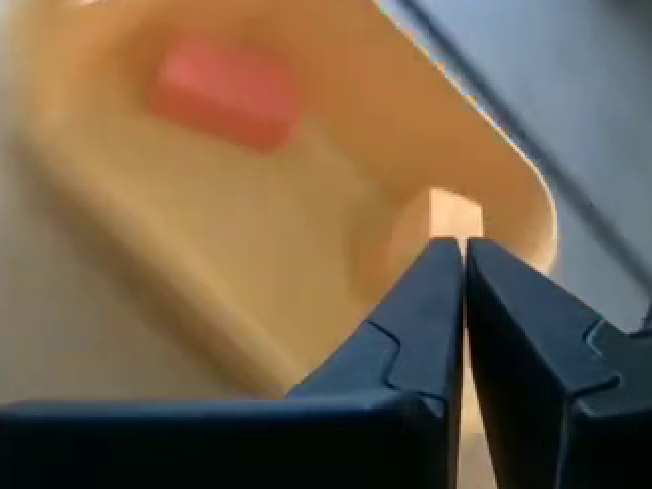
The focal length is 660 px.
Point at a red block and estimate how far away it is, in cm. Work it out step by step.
Location: (222, 91)
Endpoints: (160, 67), (296, 116)
Size in pixels = √((296 − 160)² + (116 − 67)²) = 145 px
Real size ≈ 6.1 cm
Distance = focal length × real size / size in pixels = 660 × 6.1 / 145 = 27.8 cm
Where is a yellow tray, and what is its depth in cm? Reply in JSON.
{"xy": [280, 172], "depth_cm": 31.0}
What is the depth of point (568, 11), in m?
2.482
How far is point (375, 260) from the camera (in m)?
0.316
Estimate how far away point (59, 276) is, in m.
0.238
